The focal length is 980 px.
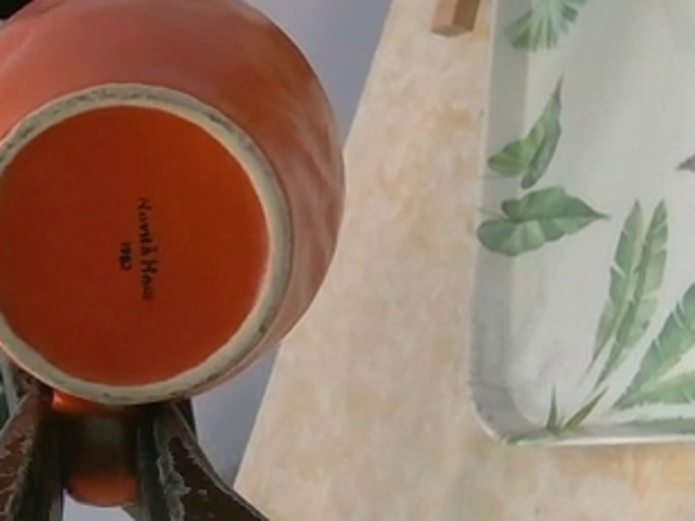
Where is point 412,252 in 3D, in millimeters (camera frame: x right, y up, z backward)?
(36, 4, -602)

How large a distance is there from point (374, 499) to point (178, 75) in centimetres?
48.9

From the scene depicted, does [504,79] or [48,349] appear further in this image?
[504,79]

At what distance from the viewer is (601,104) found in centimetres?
47.7

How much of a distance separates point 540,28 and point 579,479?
0.762 ft

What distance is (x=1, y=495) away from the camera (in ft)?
0.314

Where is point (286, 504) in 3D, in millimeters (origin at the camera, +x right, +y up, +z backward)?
(-42, -165, -661)

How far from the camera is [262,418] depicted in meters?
0.733

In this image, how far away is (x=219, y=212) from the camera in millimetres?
111

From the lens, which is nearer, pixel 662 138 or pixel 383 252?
pixel 662 138

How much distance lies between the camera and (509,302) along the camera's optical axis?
1.641 feet

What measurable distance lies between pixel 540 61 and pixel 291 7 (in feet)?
0.878

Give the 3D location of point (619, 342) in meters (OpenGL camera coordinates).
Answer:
(0.108, -0.034, -0.432)

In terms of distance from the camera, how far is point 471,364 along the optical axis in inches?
19.56

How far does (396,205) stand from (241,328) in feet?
1.702

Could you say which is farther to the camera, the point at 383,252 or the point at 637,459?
the point at 383,252

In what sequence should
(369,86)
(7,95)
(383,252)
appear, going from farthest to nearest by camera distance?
(369,86) → (383,252) → (7,95)

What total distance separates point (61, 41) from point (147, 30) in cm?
1.1

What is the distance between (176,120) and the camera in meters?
0.107

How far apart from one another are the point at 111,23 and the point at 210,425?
2.367 feet

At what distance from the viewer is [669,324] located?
41.1 cm

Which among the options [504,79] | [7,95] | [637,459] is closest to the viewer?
[7,95]

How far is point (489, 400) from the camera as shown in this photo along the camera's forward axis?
48.3 cm
